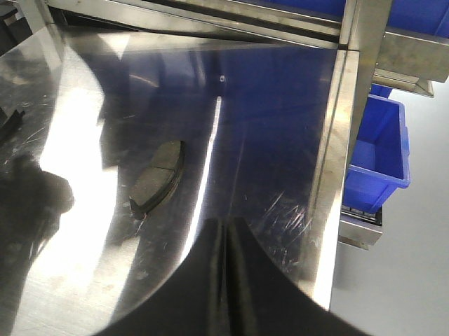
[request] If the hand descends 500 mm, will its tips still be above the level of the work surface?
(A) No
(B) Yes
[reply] (A)
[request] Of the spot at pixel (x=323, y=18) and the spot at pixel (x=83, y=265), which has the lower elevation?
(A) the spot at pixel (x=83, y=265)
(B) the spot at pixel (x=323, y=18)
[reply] (A)
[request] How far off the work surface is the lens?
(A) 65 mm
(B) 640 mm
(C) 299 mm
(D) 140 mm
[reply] (C)
